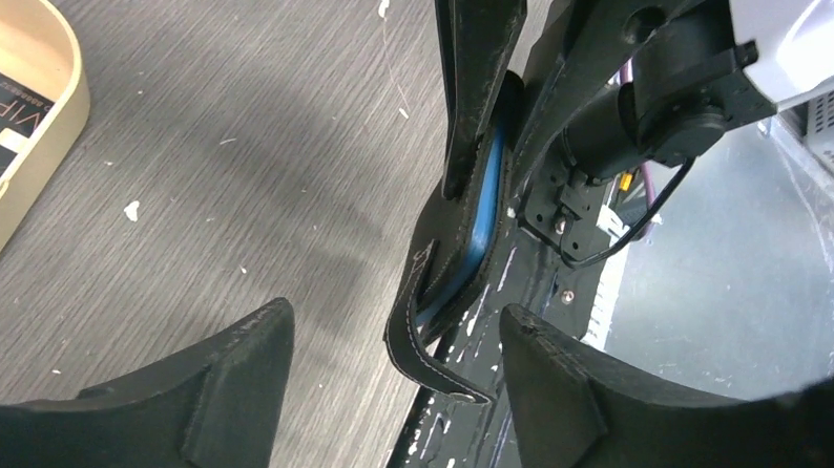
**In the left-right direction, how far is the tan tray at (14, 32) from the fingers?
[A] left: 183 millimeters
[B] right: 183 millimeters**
A

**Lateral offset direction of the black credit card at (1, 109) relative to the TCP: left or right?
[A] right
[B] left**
B

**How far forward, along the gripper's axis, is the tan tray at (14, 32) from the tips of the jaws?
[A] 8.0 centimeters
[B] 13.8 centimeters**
B

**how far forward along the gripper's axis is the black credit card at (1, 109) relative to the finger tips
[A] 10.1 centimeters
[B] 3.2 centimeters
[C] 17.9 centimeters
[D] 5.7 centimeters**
A

